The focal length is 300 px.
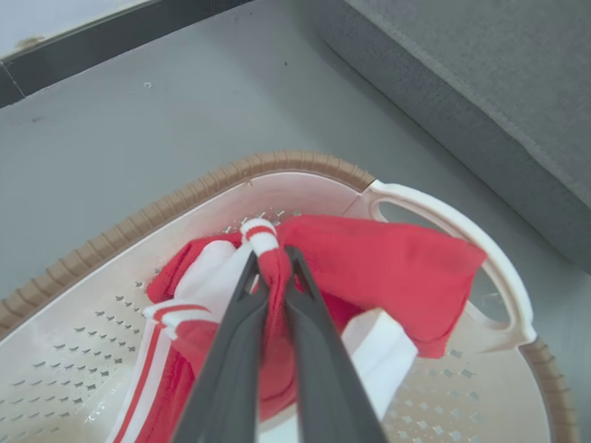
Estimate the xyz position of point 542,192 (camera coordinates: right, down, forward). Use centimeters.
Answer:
(21.5, -2.5, 26.4)

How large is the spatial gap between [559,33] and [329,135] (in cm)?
21.3

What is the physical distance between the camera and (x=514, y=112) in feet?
0.785

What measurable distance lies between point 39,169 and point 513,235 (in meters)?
0.544

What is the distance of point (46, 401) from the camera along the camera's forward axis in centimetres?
17.1

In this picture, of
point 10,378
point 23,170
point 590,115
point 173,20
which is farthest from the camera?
point 173,20

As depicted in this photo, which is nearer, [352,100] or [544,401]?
[544,401]

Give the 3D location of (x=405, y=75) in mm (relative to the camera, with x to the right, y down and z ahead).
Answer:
(103, -136, 280)

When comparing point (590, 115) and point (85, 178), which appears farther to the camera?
point (85, 178)

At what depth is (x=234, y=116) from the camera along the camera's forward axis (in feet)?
1.149

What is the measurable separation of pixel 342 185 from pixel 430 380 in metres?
0.136

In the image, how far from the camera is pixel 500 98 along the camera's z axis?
0.787ft

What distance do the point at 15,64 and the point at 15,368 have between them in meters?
0.314

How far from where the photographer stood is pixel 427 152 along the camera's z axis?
1.221ft

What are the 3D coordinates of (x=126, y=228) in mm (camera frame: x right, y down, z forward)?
(-75, 3, 130)

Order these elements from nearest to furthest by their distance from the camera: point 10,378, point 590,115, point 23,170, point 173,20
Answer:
point 10,378
point 590,115
point 23,170
point 173,20

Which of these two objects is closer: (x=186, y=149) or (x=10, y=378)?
(x=10, y=378)

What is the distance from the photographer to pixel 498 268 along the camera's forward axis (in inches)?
4.83

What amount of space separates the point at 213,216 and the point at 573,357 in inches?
17.55

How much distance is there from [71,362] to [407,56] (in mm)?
343

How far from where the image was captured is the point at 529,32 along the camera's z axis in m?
0.203

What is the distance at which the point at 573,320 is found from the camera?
351mm

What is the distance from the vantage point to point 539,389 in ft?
0.465
